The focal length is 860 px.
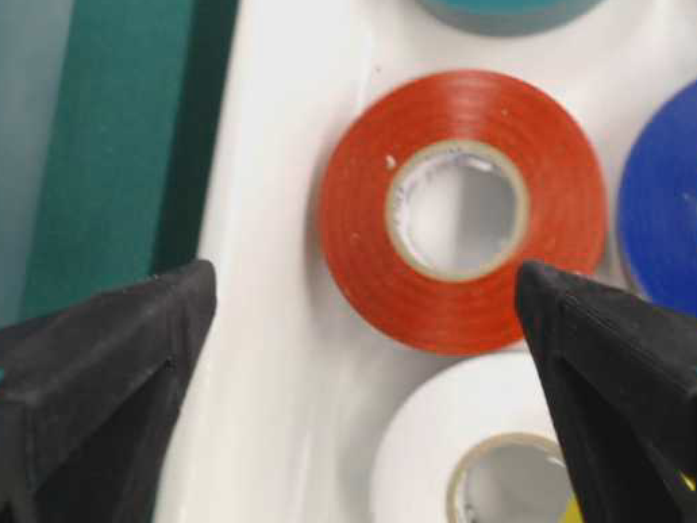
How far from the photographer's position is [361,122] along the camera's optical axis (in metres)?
0.225

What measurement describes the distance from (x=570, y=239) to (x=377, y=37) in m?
0.083

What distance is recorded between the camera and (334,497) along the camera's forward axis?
23.7cm

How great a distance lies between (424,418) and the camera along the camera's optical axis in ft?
0.704

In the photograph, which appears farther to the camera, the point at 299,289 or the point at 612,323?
the point at 299,289

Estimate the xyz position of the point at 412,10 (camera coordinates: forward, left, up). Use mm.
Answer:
(242, -18, 71)

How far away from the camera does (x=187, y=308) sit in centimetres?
14.8

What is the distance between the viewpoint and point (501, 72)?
0.235 meters

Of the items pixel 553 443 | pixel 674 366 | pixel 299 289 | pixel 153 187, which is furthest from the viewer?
pixel 153 187

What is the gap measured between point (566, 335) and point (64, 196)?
0.605 feet

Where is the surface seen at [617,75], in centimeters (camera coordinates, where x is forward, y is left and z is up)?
(22.8, -7.1, 4.9)

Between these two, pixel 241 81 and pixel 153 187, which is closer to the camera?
pixel 241 81

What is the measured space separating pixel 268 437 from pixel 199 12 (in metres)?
0.131

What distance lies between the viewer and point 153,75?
0.265 meters

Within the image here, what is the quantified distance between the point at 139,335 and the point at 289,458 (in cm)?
12.0

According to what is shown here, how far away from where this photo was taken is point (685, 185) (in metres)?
0.203

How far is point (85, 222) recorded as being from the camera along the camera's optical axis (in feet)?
0.874

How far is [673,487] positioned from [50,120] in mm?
217

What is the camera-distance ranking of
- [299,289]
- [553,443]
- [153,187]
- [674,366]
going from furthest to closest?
[153,187]
[299,289]
[553,443]
[674,366]

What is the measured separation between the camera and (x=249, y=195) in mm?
215

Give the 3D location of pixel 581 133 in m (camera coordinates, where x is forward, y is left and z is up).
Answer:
(0.208, -0.056, 0.031)

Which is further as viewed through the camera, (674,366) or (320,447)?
(320,447)

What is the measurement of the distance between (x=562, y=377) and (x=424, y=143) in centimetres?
9.2
